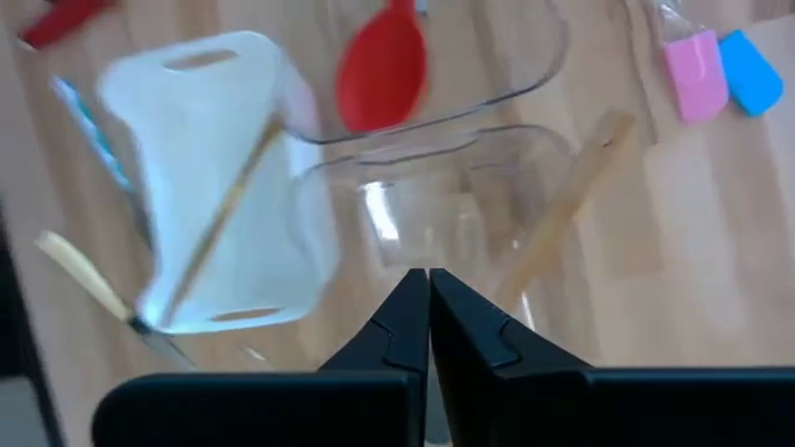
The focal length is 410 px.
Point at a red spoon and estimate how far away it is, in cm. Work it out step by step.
Position in the image: (381, 73)
Edge pixels: (340, 65), (426, 65)
Apparent span = 426 − 340 = 86 px
True span ≈ 6.7 cm
Depth = focal length × true span / apparent span = 410 × 6.7 / 86 = 31.9 cm
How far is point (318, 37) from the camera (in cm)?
33.9
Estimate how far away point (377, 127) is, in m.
0.32
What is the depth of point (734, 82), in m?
0.29
